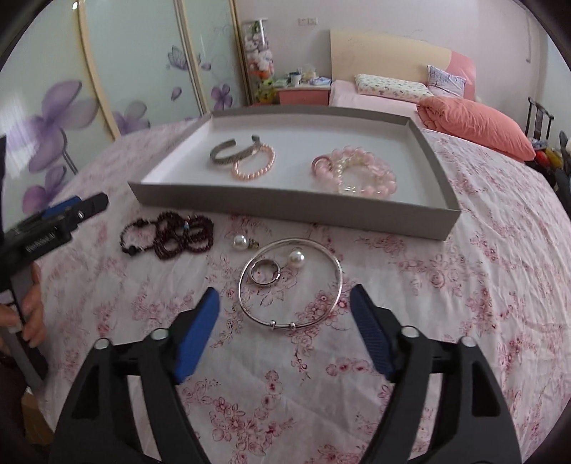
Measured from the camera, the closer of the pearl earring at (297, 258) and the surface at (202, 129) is the pearl earring at (297, 258).
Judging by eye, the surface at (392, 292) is 13.0 centimetres from the camera.
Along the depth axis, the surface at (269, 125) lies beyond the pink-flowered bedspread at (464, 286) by 19.0 centimetres.
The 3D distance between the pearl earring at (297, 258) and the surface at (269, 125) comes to 24.5 centimetres.
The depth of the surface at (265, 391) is 9.8 centimetres.
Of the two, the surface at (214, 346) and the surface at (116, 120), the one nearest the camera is the surface at (214, 346).
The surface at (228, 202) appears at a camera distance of 17.8 centimetres.
